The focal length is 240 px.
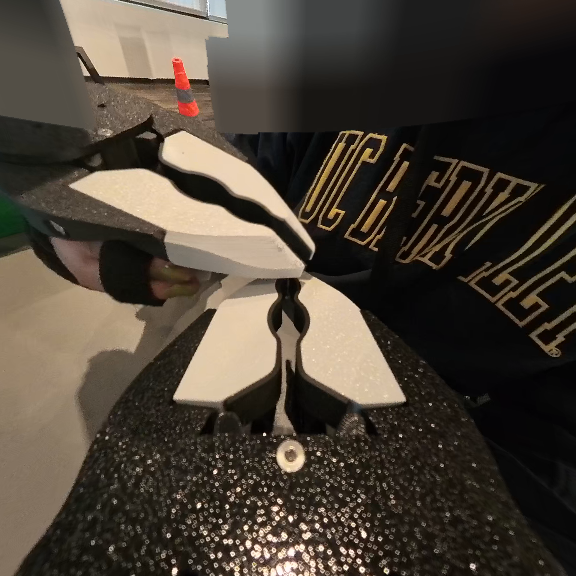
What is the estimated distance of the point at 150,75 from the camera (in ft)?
10.790

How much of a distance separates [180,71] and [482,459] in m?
1.719

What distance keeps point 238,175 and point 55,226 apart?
74 mm

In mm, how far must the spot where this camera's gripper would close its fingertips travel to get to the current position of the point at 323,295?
44

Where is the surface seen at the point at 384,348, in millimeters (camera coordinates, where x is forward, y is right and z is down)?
(79, 32, 20)

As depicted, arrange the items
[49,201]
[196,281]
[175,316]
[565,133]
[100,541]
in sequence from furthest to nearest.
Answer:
[175,316]
[565,133]
[196,281]
[49,201]
[100,541]

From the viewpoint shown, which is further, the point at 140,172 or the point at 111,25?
the point at 111,25

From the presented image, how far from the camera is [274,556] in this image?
0.038m

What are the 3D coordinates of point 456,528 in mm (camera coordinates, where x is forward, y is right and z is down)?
(41, 28, 41)

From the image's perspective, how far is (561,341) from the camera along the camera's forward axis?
15.9 cm

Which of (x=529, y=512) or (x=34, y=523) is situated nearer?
(x=34, y=523)

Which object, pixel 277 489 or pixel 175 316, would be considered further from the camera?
pixel 175 316

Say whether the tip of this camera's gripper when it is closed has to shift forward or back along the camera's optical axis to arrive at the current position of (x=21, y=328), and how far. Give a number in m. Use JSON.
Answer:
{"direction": "forward", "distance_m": 0.087}

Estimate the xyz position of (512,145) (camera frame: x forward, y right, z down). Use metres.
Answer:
(0.166, 0.154, -0.098)

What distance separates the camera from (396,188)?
0.206 m

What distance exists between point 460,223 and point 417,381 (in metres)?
0.174

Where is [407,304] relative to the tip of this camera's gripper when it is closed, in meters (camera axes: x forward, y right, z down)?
(0.057, 0.098, 0.023)

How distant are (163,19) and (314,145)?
462.9 cm

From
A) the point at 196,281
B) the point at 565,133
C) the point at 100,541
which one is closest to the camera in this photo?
the point at 100,541

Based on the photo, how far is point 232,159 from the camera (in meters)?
0.123

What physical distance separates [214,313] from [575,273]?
8.41 inches

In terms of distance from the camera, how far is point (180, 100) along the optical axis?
51.15 inches

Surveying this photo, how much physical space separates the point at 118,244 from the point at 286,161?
22.6cm

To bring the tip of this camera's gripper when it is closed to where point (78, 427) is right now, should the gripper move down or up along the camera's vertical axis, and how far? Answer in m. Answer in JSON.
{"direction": "down", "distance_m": 0.118}

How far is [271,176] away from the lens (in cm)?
28.4

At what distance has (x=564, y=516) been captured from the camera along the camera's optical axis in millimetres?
167

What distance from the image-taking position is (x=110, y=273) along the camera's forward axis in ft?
0.327
